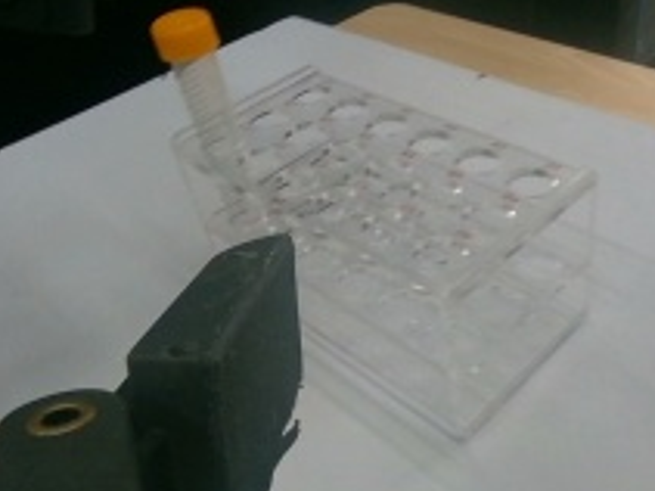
From where the picture was taken, the spot at pixel (625, 225) is about 31 cm away.
The distance between the lens and the spot at pixel (585, 20) is 141 cm.
In the depth comparison of the spot at pixel (162, 268) and the spot at pixel (169, 54), the closer one is the spot at pixel (169, 54).
The z-distance from the camera to the spot at pixel (209, 45) is 26 cm.
Of the spot at pixel (69, 383) and the spot at pixel (641, 10), the one sitting further away is the spot at pixel (641, 10).
The Euclidean distance from the spot at pixel (162, 268) to the spot at pixel (69, 383) measures 7 cm.
